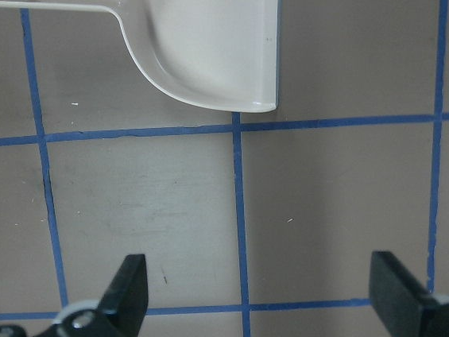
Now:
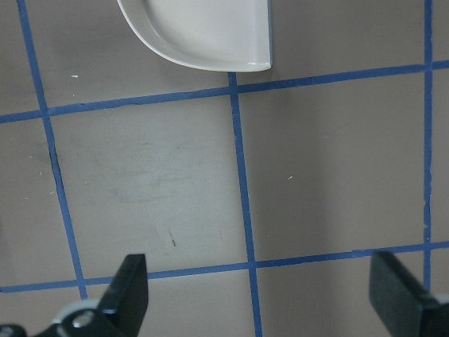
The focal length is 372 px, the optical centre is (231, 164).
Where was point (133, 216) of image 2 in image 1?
[125, 250]
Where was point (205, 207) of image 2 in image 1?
[200, 245]
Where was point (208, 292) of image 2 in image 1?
[197, 333]
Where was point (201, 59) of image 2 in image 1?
[205, 95]
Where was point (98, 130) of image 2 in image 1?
[95, 160]
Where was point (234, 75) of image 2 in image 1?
[238, 114]
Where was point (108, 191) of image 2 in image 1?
[101, 222]
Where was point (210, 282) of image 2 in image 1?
[201, 323]
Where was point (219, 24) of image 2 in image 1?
[226, 61]
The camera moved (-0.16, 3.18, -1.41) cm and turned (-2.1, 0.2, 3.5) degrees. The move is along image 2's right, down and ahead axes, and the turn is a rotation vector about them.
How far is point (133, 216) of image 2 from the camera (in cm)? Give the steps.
Match in image 1: (125, 250)
Lens distortion: small
Without the rotation = (125, 250) rotated by (2.1, -0.2, -3.5) degrees = (129, 242)
Shift in y = 242 - 216 = 26 px
Pixels from centre = 242 - 164 = 78 px
Depth = (focal length * move down - pixels from centre * move ahead) / shift = (372 * 3.18 - 78 * (-1.41)) / 26 = (1182.96 - (-109.98)) / 26 = 1292.94 / 26 = 49.7 cm
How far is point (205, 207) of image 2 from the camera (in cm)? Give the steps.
Match in image 1: (200, 245)
Lens distortion: small
Without the rotation = (200, 245) rotated by (2.1, -0.2, -3.5) degrees = (203, 233)
Shift in y = 233 - 207 = 26 px
Pixels from centre = 233 - 164 = 69 px
Depth = (focal length * move down - pixels from centre * move ahead) / shift = (372 * 3.18 - 69 * (-1.41)) / 26 = (1182.96 - (-97.29)) / 26 = 1280.25 / 26 = 49.2 cm
